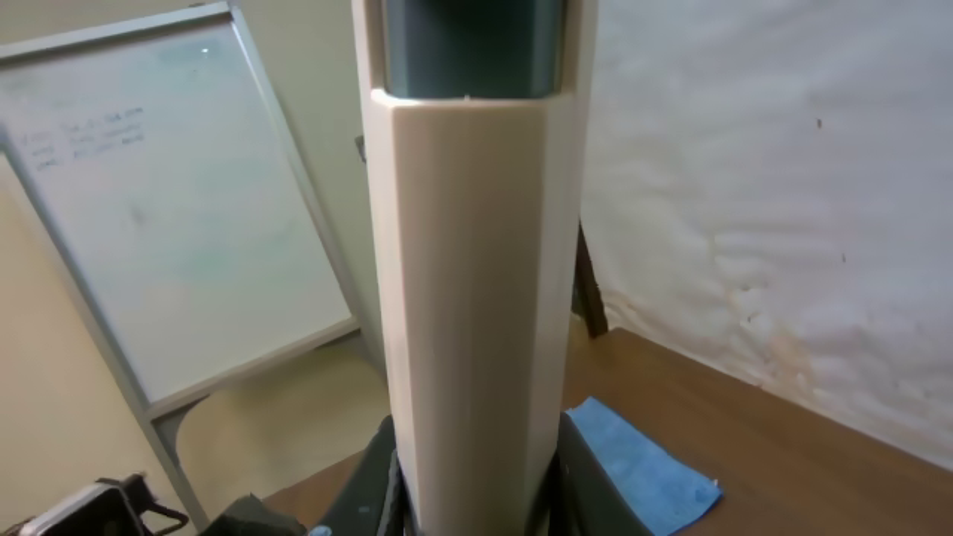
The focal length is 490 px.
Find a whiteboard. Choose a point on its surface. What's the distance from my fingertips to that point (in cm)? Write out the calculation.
Where the fingertips would meet: pixel (474, 421), depth ≈ 9.9 cm
Whiteboard: pixel (164, 194), depth ≈ 133.2 cm
Forward = object depth − fingertip depth = 133.2 − 9.9 = 123.3 cm
Right of the fingertips ≈ -84.8 cm
Down from the fingertips ≈ -24.3 cm
Distance = √(forward² + right² + down²) = √(123.3² + (-84.8)² + (-24.3)²) = 151.6 cm
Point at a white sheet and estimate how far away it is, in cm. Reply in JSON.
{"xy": [804, 164], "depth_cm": 53.1}
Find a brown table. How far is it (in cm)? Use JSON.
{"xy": [775, 432], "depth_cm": 62.2}
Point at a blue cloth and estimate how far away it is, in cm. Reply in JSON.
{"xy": [641, 462], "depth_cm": 64.9}
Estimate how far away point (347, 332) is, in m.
1.53
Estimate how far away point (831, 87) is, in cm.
47.7
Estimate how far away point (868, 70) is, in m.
0.44
